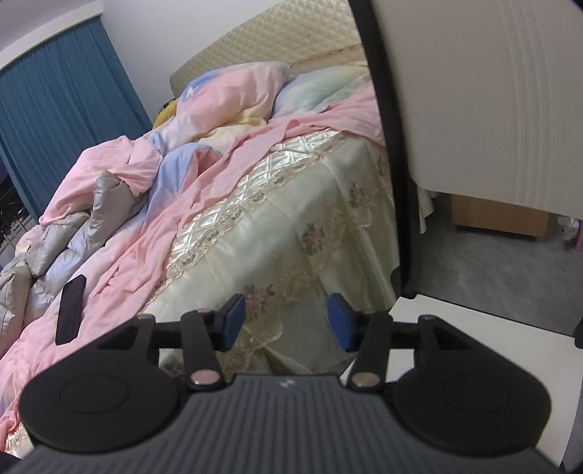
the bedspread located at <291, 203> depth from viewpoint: 46.6 centimeters
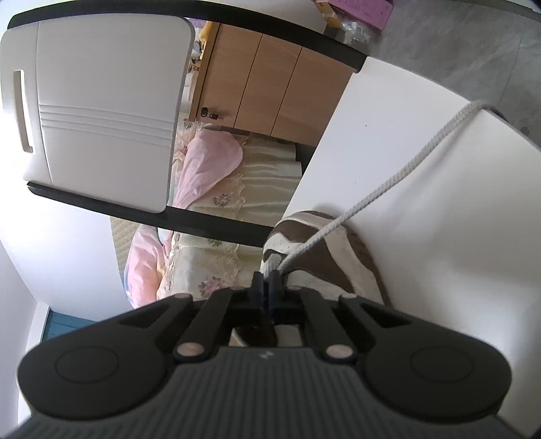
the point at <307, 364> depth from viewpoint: 5.1 centimeters
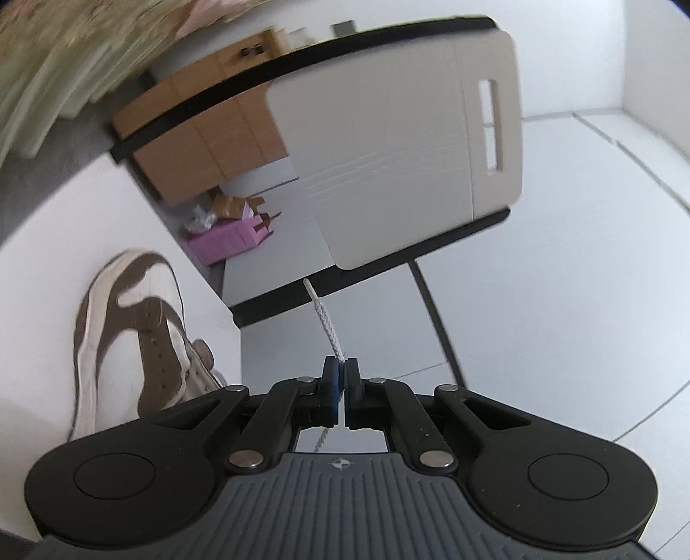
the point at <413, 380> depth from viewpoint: 73.6 centimeters
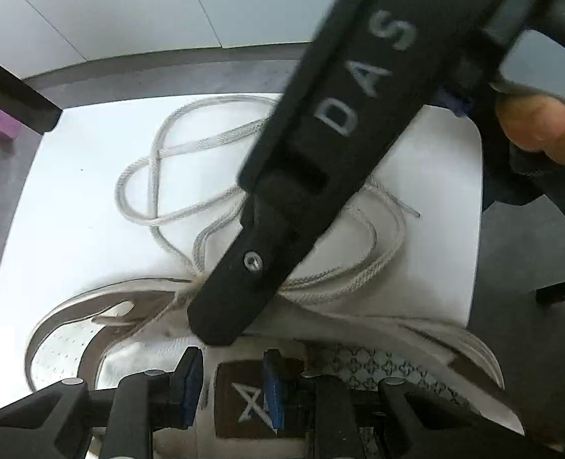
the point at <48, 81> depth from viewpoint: 85.1 centimeters
